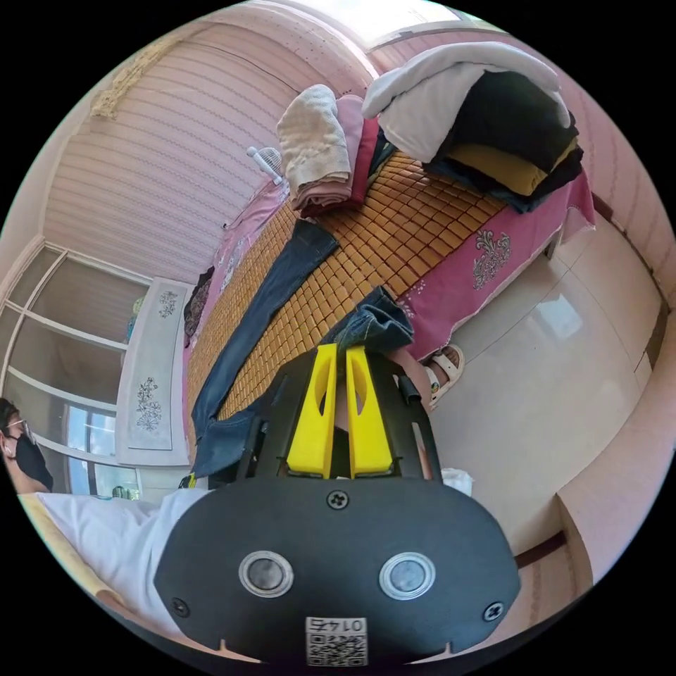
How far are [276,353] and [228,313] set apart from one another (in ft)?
1.825

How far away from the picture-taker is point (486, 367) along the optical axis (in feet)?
2.005

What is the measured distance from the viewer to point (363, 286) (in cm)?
37.3

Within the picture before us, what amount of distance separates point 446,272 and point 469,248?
0.196 feet

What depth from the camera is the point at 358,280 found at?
15.21 inches

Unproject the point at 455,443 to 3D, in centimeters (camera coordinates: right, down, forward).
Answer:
(43.8, 36.8, 61.9)

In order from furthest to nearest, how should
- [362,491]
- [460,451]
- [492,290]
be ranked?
[460,451] → [492,290] → [362,491]

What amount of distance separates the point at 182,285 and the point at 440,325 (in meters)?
2.646

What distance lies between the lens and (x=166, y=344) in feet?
4.615

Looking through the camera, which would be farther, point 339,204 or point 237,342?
point 237,342

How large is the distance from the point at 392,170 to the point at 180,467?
6.603 feet

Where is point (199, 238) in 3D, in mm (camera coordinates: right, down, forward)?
(-1506, -1148, 1610)

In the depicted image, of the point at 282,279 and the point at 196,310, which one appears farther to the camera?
the point at 196,310

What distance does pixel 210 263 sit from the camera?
173.9cm

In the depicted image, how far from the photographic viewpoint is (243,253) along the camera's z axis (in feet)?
3.197

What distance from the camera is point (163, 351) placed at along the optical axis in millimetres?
1353

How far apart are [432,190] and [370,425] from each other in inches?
18.11

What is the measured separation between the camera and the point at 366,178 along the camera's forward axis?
0.382 metres

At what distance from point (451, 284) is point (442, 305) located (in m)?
0.045

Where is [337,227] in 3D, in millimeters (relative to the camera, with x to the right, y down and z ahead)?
(-7, -311, 468)

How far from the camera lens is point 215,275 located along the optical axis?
1359mm

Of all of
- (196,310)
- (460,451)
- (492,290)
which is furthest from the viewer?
(196,310)

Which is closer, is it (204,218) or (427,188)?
(427,188)
